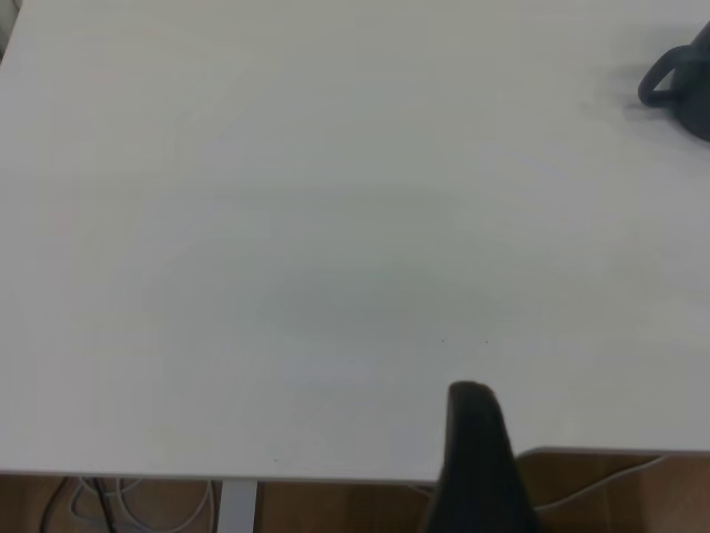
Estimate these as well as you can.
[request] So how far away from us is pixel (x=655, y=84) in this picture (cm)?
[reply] approx. 54.1 centimeters
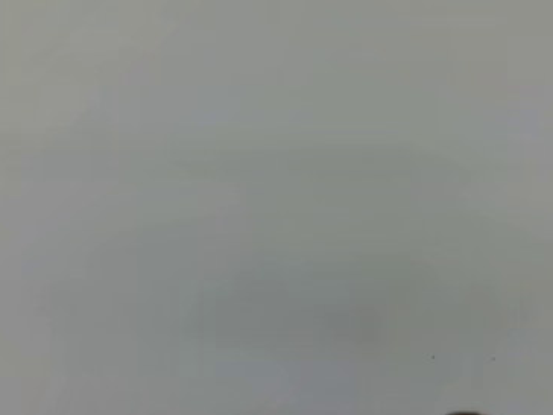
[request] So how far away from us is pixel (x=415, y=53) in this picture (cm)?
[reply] approx. 57.1 centimeters
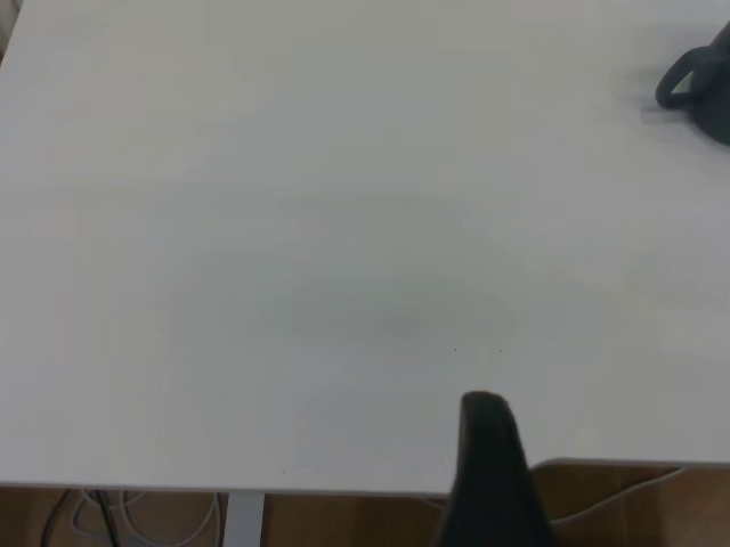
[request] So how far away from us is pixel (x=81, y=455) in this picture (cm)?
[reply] approx. 44.7 centimeters
